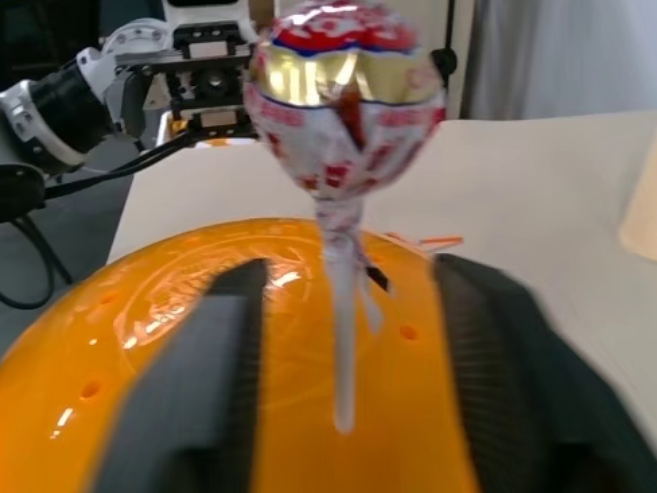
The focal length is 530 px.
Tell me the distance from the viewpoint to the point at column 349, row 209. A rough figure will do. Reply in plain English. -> Looks like 101 millimeters.
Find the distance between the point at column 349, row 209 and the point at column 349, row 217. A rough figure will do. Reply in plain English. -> They're about 2 millimeters apart.
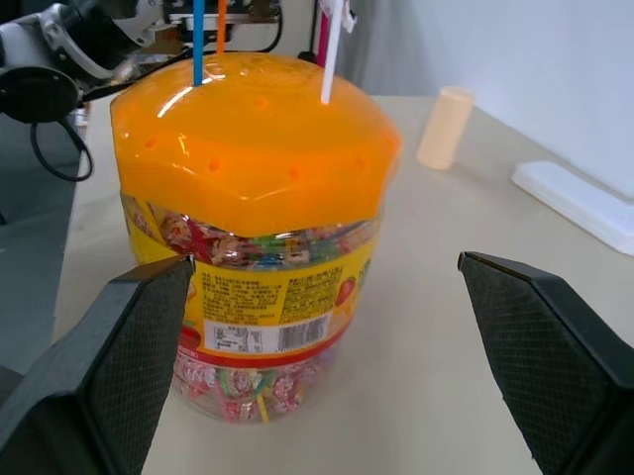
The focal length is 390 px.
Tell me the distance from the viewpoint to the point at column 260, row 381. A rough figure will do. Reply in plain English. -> Looks like 213 millimeters.
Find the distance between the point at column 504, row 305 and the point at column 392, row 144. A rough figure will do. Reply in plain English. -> They're about 120 millimeters apart.
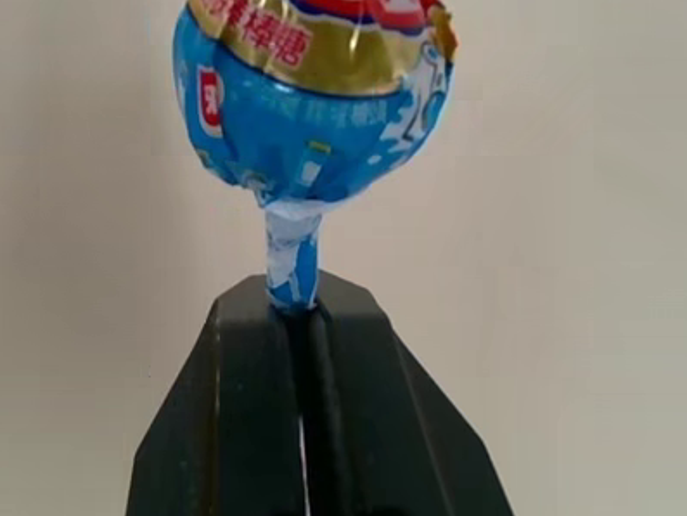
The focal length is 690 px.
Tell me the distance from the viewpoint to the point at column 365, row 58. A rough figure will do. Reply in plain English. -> Looks like 72 millimeters.
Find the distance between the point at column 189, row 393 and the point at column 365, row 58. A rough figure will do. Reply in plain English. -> They're about 39 millimeters apart.
